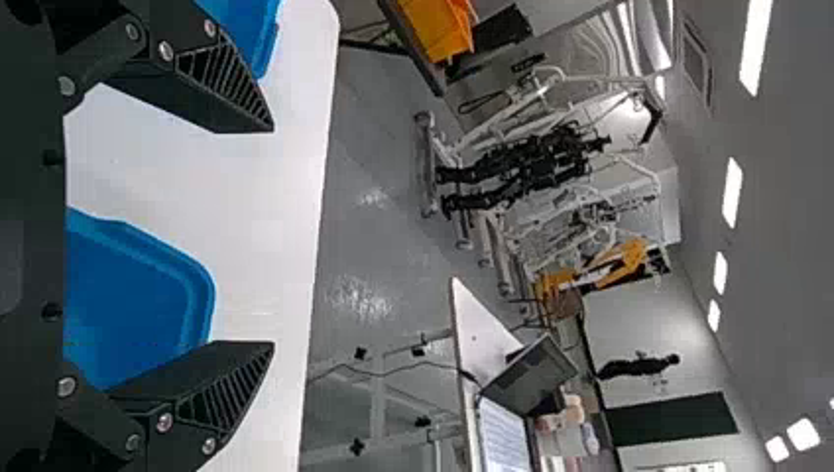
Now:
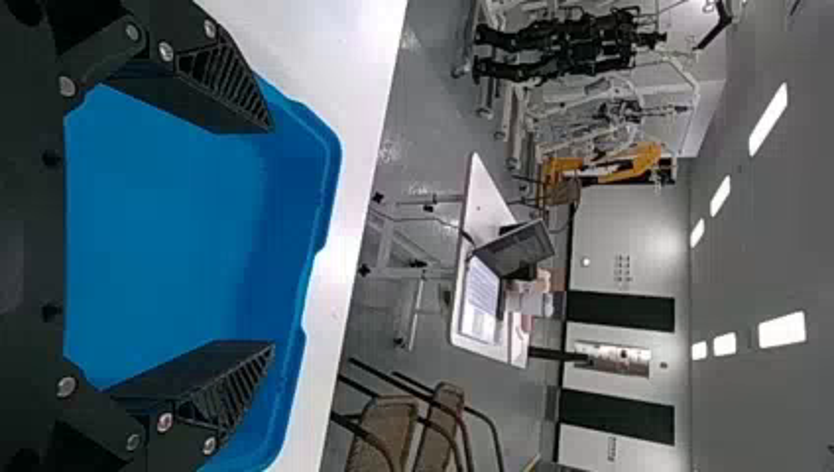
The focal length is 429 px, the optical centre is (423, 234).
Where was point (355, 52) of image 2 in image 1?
[262, 177]
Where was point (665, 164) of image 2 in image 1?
[655, 253]
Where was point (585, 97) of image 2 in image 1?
[555, 211]
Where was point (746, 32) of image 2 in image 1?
[677, 126]
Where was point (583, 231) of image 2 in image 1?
[598, 340]
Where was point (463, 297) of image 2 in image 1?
[482, 456]
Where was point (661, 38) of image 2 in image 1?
[606, 141]
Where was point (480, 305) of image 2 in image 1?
[508, 461]
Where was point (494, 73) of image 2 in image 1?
[463, 206]
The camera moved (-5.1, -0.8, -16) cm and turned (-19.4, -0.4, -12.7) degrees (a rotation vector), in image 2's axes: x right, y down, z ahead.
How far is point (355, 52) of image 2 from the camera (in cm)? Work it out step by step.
In image 1: (262, 177)
Lens distortion: small
Corrected for the turn = (262, 177) rotated by (19.4, 0.4, 12.7) degrees = (281, -23)
Disparity in y = -23 - 52 = -75 px
Pixels from centre = -23 - 234 = -257 px
Depth = (focal length · move down - pixels from centre · move ahead) / disparity = (429 · (-0.8) - (-257) · (-16)) / (-75) = (-343.2 - 4112) / (-75) = -4455.2 / (-75) = 59.4 cm
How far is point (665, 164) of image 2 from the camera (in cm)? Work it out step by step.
In image 1: (655, 253)
Lens distortion: small
Corrected for the turn = (655, 253) rotated by (19.4, 0.4, 12.7) degrees = (670, 159)
Disparity in x = 670 - 665 = 5 px, too small to triangulate
Depth by eye ≈ 615.4 cm
